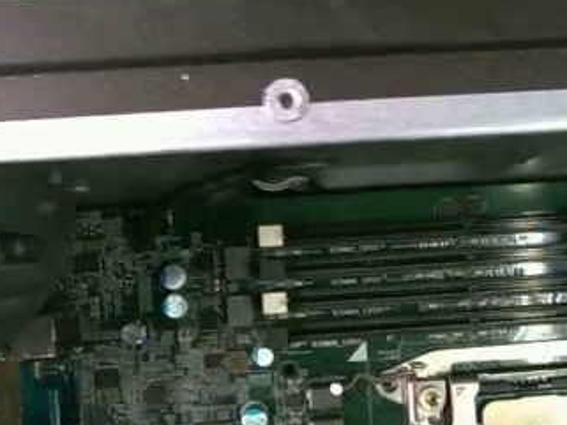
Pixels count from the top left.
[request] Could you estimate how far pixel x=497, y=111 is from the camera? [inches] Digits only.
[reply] 3.2
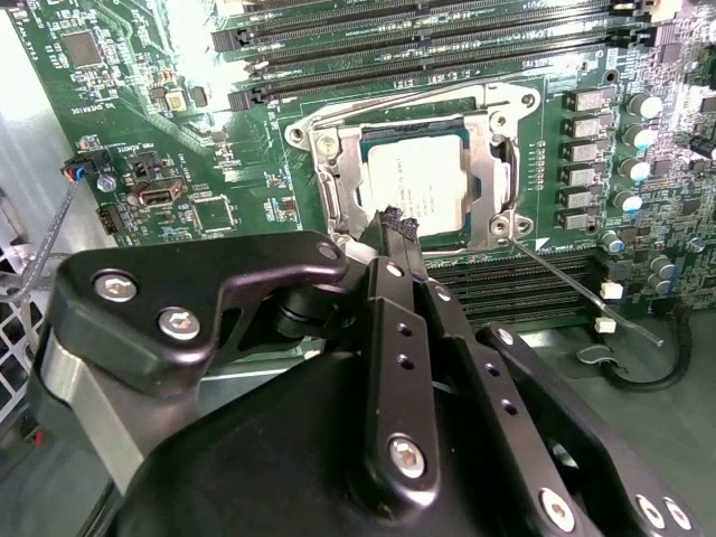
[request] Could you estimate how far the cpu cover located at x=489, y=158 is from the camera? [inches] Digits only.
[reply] 6.7
